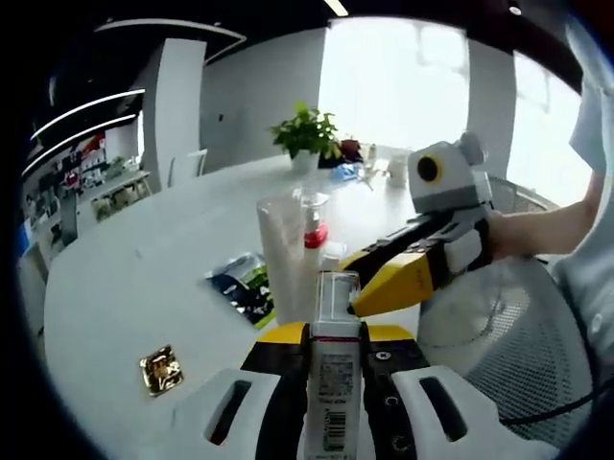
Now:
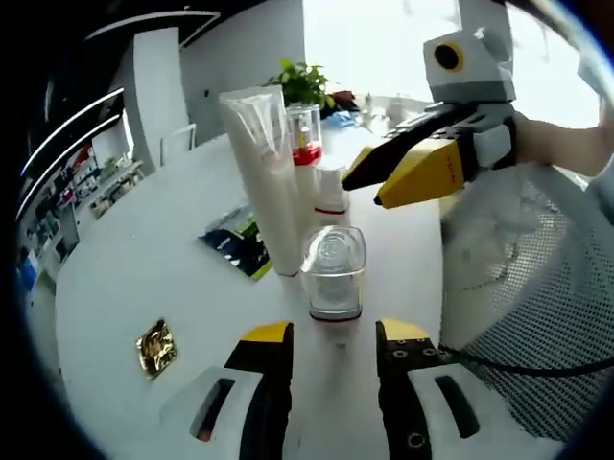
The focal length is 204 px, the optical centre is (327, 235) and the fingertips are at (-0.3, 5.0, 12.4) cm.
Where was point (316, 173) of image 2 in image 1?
[320, 256]
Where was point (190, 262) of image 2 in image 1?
[197, 300]
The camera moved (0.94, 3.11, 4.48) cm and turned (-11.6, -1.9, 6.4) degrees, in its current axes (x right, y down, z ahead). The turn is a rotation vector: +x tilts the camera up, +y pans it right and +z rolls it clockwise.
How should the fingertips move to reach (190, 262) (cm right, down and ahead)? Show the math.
Same point in image 1: (197, 300)
Lens distortion: large, but it mostly cancels out here
With the camera's turn undone = (197, 300) rotated by (11.6, 1.9, -6.4) degrees = (217, 269)
Shift in x = 217 - 190 = 27 px
Pixels from centre = 217 - 327 = -110 px
Depth = (focal length × move right - pixels from centre × move ahead) / shift = (204 × 0.94 - (-110) × 4.48) / 27 = (191.76 - (-492.8)) / 27 = 684.56 / 27 = 25.4 cm
Right of the camera ≈ -20.6 cm
Down from the camera ≈ 3.9 cm
Offset = (right, down, depth) - fingertips = (-20.6, 3.9, 25.4) - (-0.3, 5.0, 12.4) = (-20.3, -1.1, 13.0) cm
Between the fingers? no
